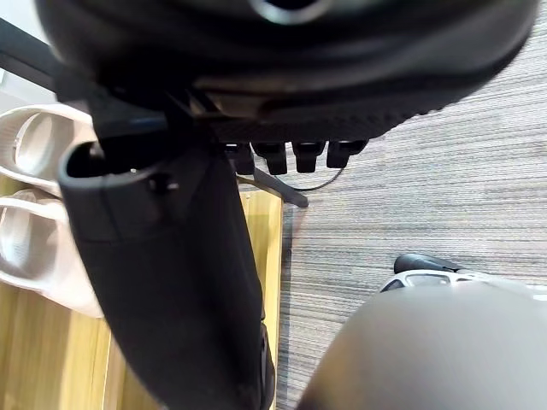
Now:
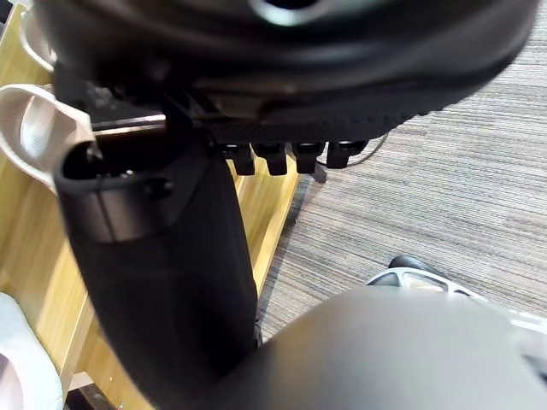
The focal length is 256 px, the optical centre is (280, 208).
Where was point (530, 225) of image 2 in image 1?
[508, 191]
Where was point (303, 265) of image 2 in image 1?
[312, 292]
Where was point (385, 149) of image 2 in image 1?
[353, 161]
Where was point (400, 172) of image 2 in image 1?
[373, 177]
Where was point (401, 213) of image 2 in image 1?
[388, 215]
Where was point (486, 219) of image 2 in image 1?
[466, 197]
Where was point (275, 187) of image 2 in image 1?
[262, 224]
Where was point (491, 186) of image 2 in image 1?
[460, 167]
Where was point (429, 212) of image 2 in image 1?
[413, 206]
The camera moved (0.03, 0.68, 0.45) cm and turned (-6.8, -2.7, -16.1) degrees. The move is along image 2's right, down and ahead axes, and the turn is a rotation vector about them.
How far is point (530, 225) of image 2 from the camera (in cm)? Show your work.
Same point in image 1: (508, 191)
Lens distortion: small
With the camera's turn undone = (508, 191) rotated by (6.8, 2.7, 16.1) degrees = (530, 228)
Shift in y = 228 − 225 = 3 px, too small to triangulate
Depth ≈ 45.0 cm
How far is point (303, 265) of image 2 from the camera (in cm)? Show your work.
Same point in image 1: (312, 292)
Lens distortion: small
With the camera's turn undone = (312, 292) rotated by (6.8, 2.7, 16.1) degrees = (303, 267)
Shift in y = 267 − 265 = 2 px, too small to triangulate
Depth ≈ 61.6 cm
